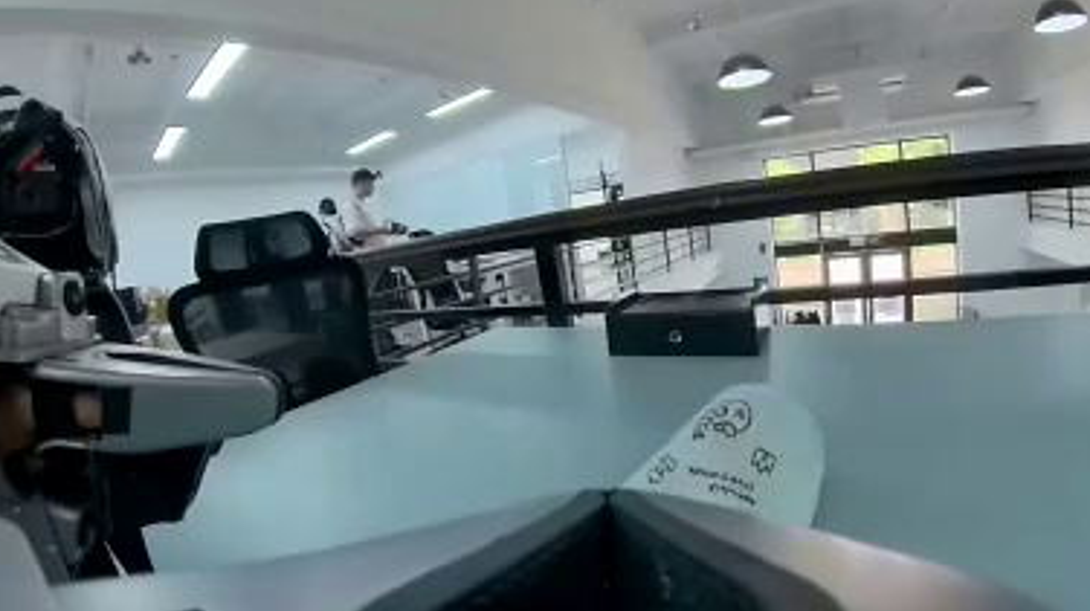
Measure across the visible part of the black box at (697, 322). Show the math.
True span ≈ 23.9 cm
Opposite edges: (607, 322), (755, 322)
Apparent span = 755 - 607 = 148 px
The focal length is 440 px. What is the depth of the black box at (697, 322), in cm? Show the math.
Depth = focal length · true span / apparent span = 440 · 23.9 / 148 = 71.1 cm
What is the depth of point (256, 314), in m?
0.960
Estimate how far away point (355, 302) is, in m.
1.163
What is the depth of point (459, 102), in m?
5.258
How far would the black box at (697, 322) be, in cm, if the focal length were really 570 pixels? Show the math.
Depth = focal length · true span / apparent span = 570 · 23.9 / 148 = 92.0 cm
